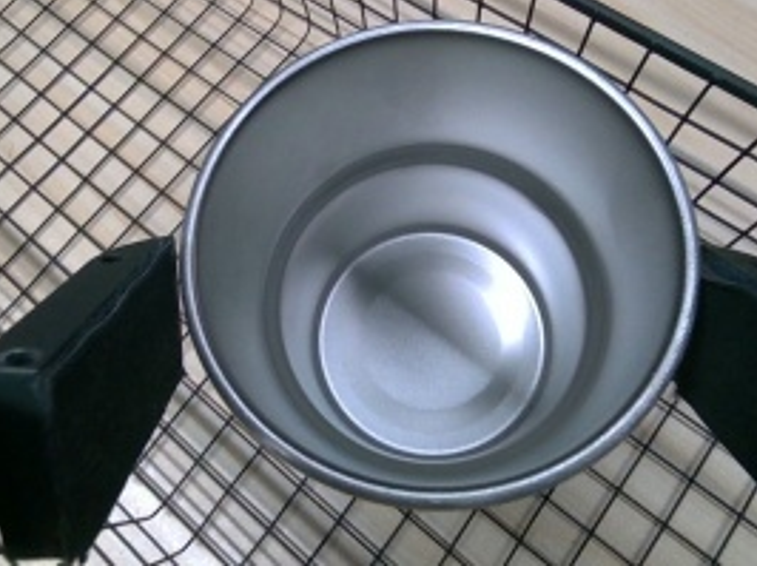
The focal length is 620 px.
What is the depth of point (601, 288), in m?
0.10
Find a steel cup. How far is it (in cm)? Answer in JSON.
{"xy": [439, 260], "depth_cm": 12.3}
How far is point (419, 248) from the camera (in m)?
0.12
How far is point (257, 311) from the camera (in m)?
0.10
